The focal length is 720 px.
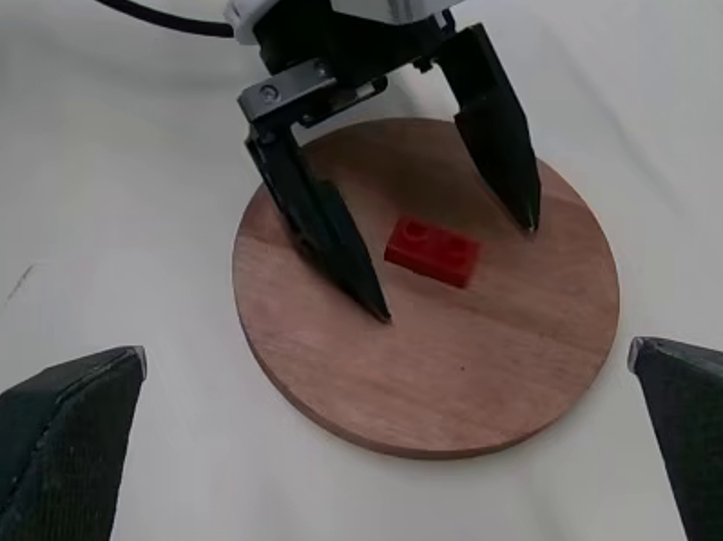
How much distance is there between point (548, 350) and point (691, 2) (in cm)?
22.3

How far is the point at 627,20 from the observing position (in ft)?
1.166

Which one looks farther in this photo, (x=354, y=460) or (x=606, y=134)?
(x=606, y=134)

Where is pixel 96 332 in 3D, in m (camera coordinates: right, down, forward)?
(-0.094, 0.022, 0.248)

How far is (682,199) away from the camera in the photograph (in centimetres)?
30.1

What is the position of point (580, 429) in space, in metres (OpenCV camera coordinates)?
(0.075, 0.055, 0.246)

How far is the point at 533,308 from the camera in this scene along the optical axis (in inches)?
10.12

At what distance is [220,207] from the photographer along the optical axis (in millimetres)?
279

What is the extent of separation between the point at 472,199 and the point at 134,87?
0.153 metres

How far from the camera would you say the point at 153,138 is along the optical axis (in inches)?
11.57

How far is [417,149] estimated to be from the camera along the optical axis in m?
0.288

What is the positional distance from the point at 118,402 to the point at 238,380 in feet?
0.514

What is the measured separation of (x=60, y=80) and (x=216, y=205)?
0.099 meters

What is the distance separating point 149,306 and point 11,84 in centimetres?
13.2

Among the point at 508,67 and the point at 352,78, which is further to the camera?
the point at 508,67

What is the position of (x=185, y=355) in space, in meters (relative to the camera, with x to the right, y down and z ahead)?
(-0.061, 0.030, 0.246)

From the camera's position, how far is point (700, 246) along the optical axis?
0.951 feet

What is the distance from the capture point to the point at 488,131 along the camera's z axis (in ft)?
0.856

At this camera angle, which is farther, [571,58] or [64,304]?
[571,58]

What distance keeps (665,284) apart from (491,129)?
0.092 m

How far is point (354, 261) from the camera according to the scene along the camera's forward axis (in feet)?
0.798
